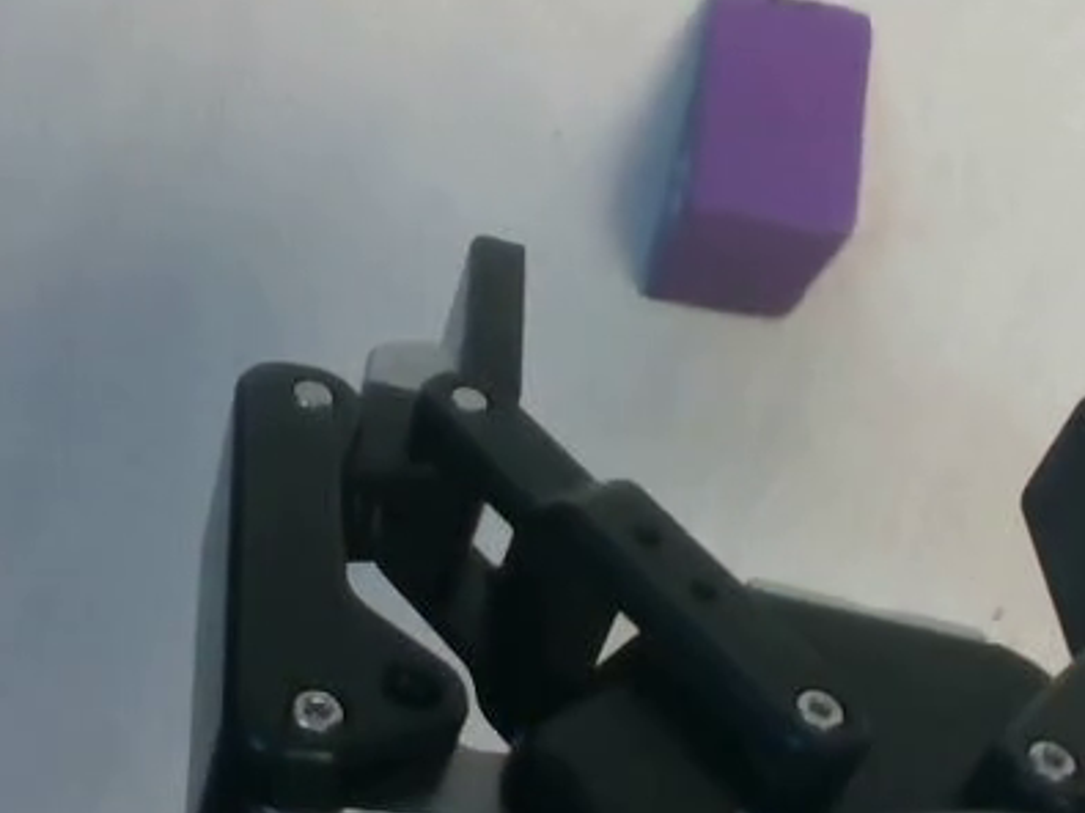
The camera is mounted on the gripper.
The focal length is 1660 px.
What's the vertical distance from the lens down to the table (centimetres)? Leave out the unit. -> 31.0
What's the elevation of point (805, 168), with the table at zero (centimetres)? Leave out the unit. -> 2.8
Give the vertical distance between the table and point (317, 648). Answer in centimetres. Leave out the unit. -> 18.7
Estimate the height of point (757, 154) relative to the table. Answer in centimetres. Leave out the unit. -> 2.6
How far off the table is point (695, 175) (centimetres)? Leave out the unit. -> 2.8
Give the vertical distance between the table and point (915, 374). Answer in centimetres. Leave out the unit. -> 0.0
